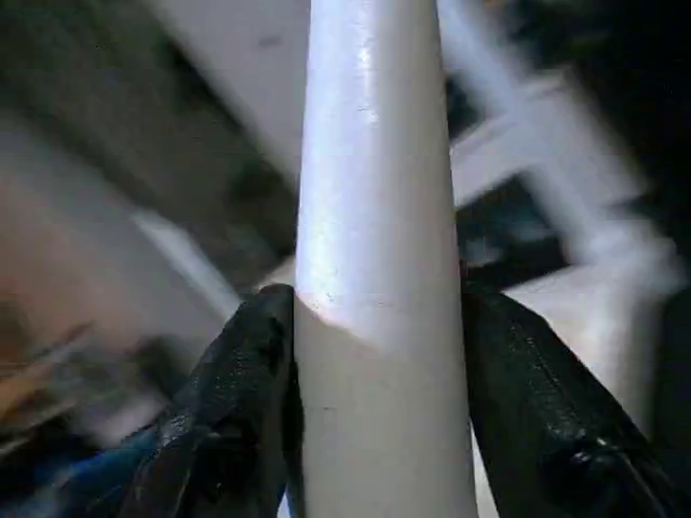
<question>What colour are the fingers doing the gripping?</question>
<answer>Black</answer>
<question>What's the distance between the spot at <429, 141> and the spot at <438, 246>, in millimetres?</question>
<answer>26 mm.</answer>
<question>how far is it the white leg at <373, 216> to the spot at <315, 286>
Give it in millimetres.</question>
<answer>19 mm.</answer>
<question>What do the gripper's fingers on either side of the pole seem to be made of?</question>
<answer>Rubber or soft plastic</answer>
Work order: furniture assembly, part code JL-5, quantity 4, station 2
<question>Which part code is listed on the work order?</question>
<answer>JL-5</answer>
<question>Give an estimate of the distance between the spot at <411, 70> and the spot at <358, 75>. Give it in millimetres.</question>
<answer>13 mm.</answer>
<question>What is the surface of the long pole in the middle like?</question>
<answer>Smooth, with a few small scuffs</answer>
